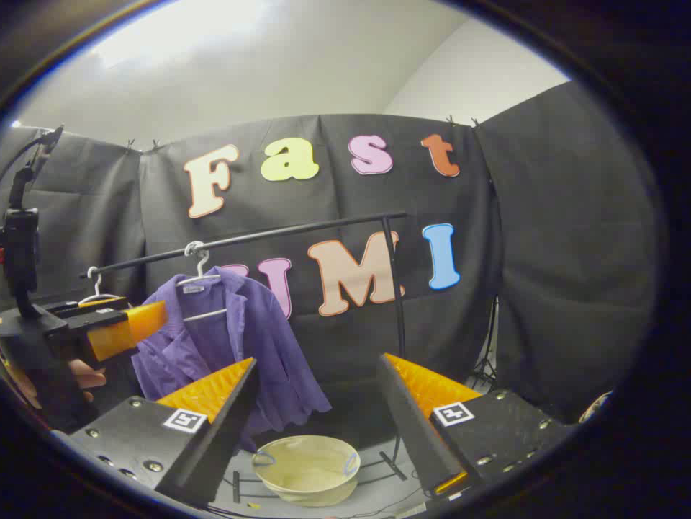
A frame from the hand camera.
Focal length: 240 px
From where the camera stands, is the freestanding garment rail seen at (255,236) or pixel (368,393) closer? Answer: the freestanding garment rail seen at (255,236)
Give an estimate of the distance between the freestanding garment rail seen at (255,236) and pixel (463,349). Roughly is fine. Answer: ~1.12m
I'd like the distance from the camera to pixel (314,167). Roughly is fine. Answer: ~0.88m
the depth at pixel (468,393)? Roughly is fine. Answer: ~0.08m
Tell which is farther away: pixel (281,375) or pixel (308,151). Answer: pixel (308,151)
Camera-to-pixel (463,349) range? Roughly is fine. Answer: ~0.99m
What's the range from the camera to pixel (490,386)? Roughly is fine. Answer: ~1.09m
